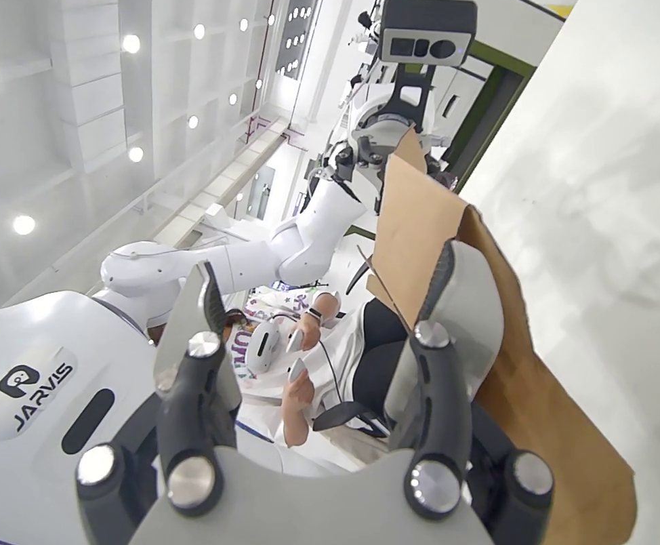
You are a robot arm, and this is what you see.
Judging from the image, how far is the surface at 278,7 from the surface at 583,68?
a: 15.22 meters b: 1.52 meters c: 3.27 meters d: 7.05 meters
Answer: d: 7.05 meters
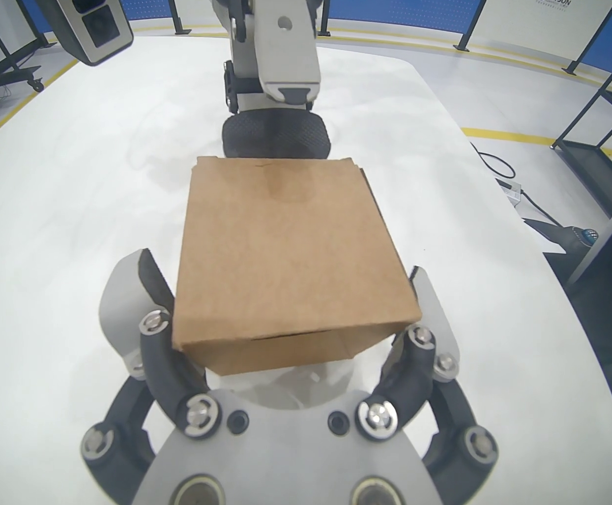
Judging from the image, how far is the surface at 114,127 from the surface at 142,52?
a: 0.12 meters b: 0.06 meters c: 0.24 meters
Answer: c: 0.24 meters
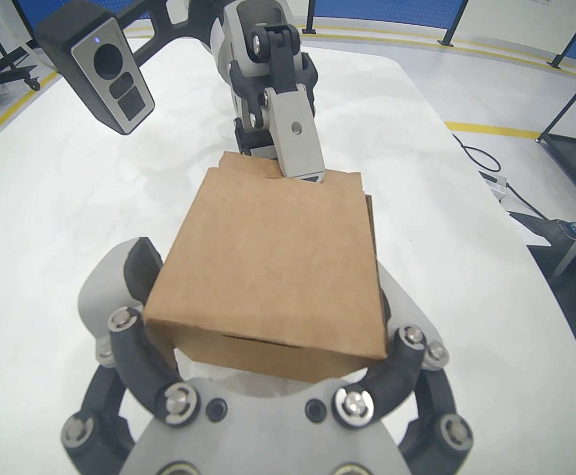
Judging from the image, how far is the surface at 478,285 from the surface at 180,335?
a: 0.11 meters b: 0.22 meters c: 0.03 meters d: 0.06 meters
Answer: b: 0.22 meters
